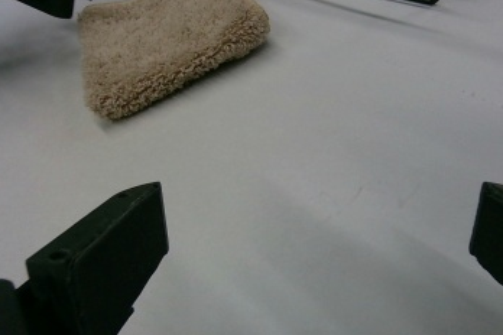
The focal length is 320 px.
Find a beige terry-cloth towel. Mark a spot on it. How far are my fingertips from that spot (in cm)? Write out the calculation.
Where the fingertips would meet: pixel (313, 188), depth ≈ 11.2 cm
Beige terry-cloth towel: pixel (155, 39), depth ≈ 22.0 cm
Forward = object depth − fingertip depth = 22.0 − 11.2 = 10.8 cm
Right of the fingertips ≈ -10.3 cm
Down from the fingertips ≈ -9.9 cm
Straight-line distance = √(forward² + right² + down²) = √(10.8² + (-10.3)² + (-9.9)²) = 17.9 cm
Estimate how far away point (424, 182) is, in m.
0.139
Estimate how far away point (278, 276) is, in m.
0.127
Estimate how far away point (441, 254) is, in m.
0.120
